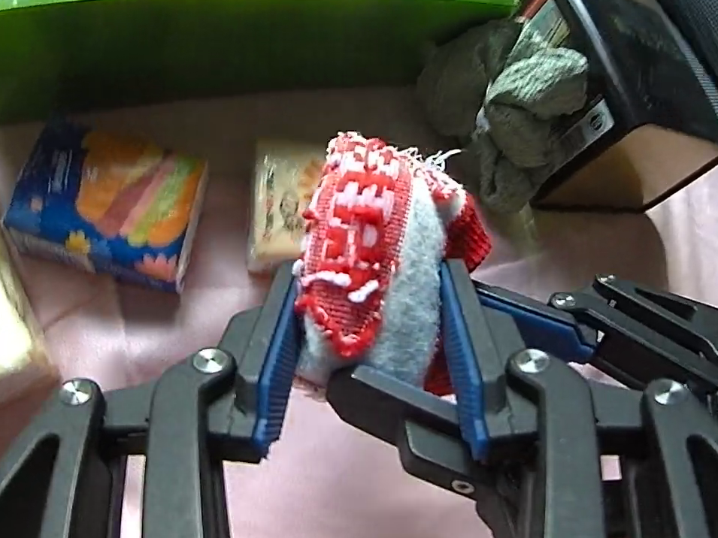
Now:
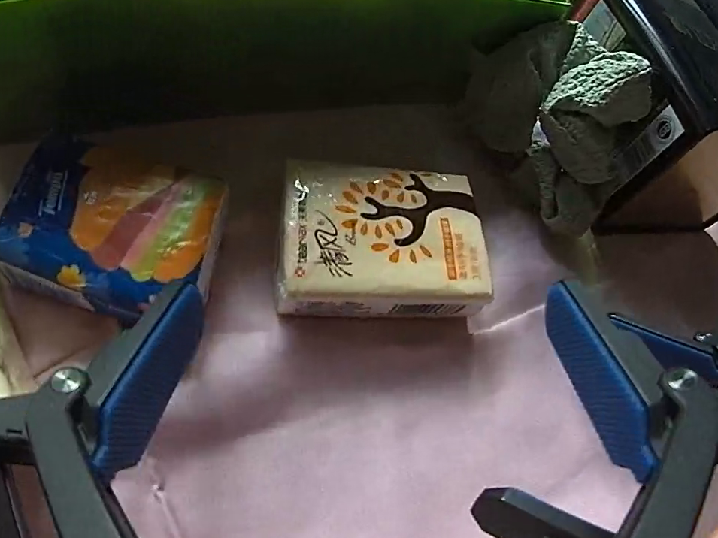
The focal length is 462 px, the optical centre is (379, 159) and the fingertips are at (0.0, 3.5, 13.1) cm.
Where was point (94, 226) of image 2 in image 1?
[96, 199]
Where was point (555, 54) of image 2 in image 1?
[500, 49]
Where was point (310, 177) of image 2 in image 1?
[277, 157]
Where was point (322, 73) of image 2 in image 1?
[292, 63]
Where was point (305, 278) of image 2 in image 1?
[271, 242]
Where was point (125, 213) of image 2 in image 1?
[122, 187]
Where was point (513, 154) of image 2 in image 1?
[458, 138]
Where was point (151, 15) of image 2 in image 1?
[147, 18]
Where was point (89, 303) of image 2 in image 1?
[91, 264]
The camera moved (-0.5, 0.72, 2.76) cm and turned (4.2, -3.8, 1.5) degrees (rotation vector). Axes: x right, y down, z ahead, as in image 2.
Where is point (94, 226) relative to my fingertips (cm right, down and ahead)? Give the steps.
In image 1: (96, 199)
Lens distortion: too large to triangulate
Depth by eye ≈ 11.7 cm
Right of the camera ≈ -8.5 cm
Down from the camera ≈ 2.0 cm
From the fingertips = (right, down, depth) - fingertips = (-8.5, 2.0, 11.7) - (0.0, 3.5, 13.1) = (-8.5, -1.5, -1.4) cm
Is that point where the fingertips would close? no
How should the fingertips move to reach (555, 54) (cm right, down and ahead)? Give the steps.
In image 1: (500, 49)
Lens distortion: too large to triangulate
Depth by eye ≈ 19.9 cm
Right of the camera ≈ 8.1 cm
Down from the camera ≈ -4.9 cm
From the fingertips = (right, down, depth) - fingertips = (8.1, -4.9, 19.9) - (0.0, 3.5, 13.1) = (8.1, -8.4, 6.8) cm
Is that point where the fingertips would close? no
